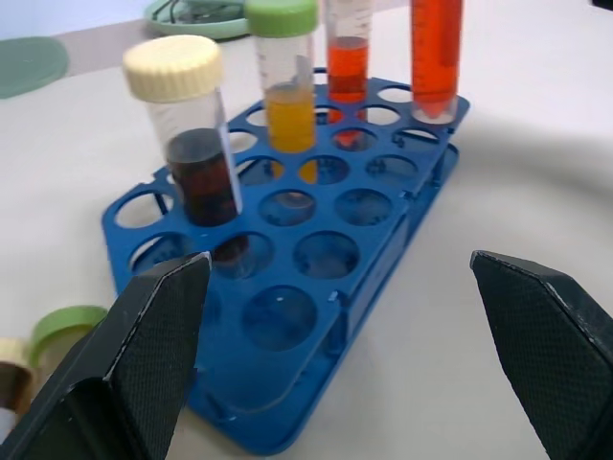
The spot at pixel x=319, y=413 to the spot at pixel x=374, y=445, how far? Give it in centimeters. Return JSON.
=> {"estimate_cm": 2.5}
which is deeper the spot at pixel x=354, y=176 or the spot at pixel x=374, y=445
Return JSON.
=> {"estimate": "spot at pixel x=354, y=176"}
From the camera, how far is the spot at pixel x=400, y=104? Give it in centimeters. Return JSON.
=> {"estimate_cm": 26.0}
